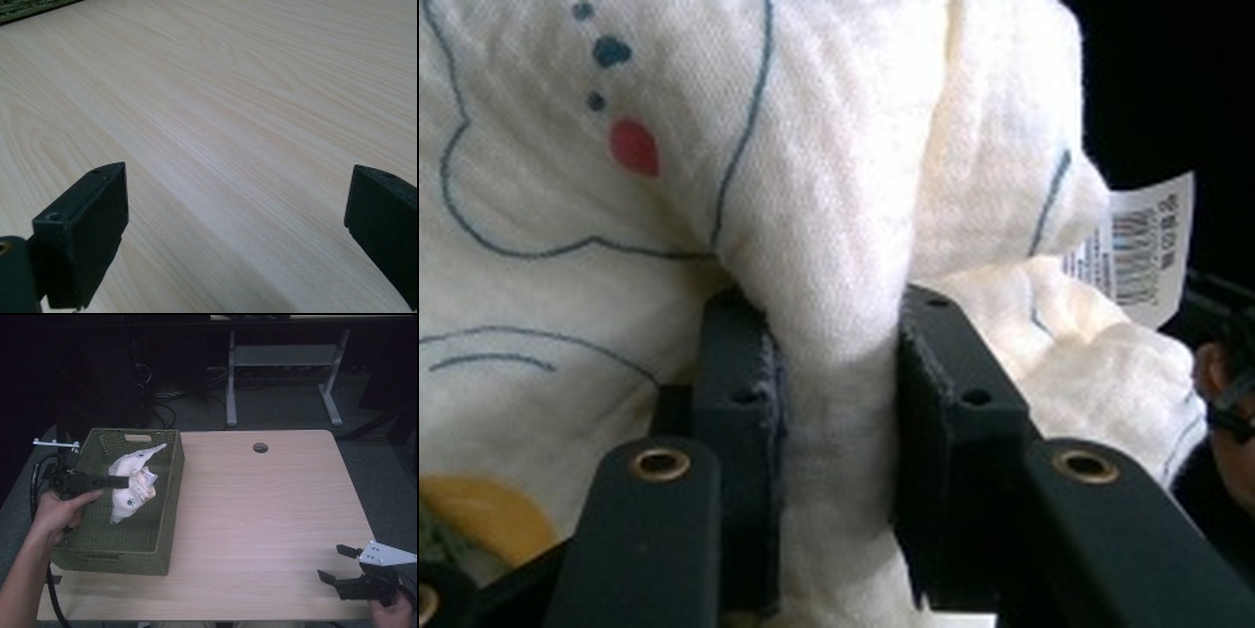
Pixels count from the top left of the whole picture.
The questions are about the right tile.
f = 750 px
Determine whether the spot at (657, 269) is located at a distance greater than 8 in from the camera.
no

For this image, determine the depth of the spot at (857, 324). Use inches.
Roughly 3.5 in.

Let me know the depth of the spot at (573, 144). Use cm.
The spot at (573, 144) sits about 8.7 cm away.

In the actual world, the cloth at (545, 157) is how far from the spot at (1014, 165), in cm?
Straight line: 6.1 cm.

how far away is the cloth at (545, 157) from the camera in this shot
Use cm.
Somewhere near 8.8 cm.

